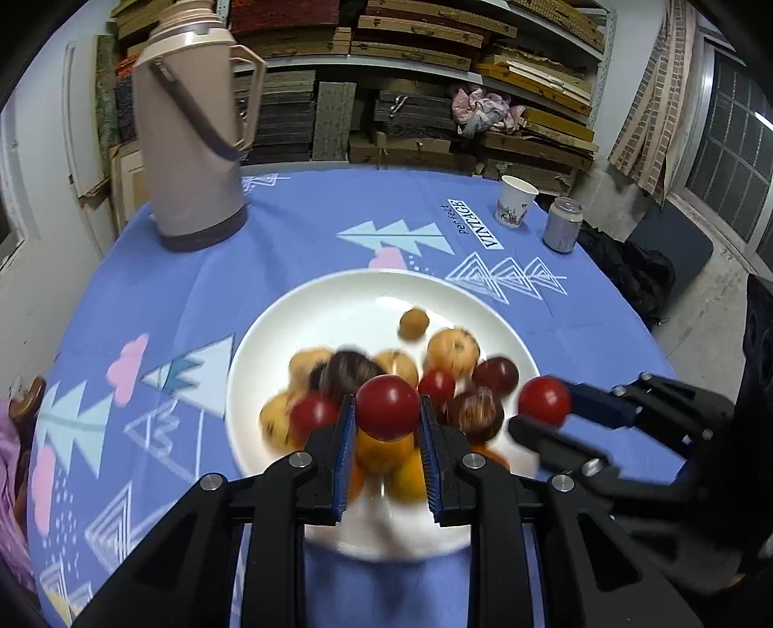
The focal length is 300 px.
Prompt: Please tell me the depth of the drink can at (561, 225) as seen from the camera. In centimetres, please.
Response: about 43.0cm

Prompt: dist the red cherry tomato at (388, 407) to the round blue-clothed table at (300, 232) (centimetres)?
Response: about 36.0cm

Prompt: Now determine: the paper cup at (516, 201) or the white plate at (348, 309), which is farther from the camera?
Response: the paper cup

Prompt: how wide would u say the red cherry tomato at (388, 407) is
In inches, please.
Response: about 1.0in

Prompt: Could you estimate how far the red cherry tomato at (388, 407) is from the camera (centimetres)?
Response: about 10.5cm

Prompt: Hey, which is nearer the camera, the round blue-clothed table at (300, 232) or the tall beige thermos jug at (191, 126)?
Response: the tall beige thermos jug

